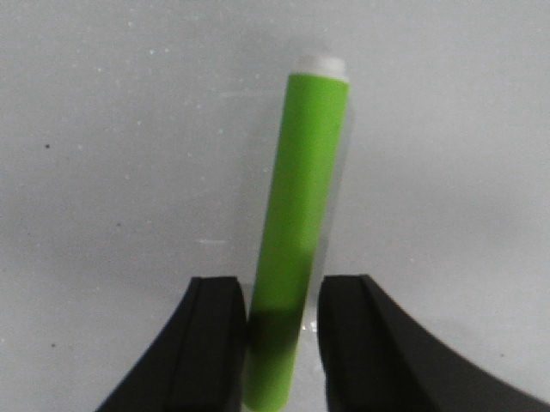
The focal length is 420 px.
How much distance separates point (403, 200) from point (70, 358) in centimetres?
10.9

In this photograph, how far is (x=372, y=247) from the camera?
0.393 feet

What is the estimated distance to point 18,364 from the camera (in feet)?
0.425

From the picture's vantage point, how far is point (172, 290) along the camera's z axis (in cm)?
12.4

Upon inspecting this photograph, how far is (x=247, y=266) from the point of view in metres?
0.122

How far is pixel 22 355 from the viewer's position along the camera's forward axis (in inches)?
5.08

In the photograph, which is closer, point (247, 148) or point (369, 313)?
point (369, 313)

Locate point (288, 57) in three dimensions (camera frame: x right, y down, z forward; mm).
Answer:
(4, -36, 111)

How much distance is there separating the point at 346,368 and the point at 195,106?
74 millimetres

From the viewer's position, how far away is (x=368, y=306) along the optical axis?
0.316ft

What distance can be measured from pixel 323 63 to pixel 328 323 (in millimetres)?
65

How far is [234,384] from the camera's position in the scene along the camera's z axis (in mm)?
86

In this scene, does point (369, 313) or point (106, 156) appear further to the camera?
point (106, 156)

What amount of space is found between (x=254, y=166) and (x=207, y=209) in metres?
0.018

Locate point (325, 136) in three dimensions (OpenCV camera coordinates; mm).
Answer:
(12, -14, 98)

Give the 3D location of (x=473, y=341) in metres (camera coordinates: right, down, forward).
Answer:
(0.059, 0.042, 0.125)

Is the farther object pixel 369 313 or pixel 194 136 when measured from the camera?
pixel 194 136

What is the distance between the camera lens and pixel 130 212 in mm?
120

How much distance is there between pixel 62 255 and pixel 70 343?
1.09 inches

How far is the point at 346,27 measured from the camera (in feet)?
0.357

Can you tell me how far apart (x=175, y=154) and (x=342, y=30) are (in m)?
0.055
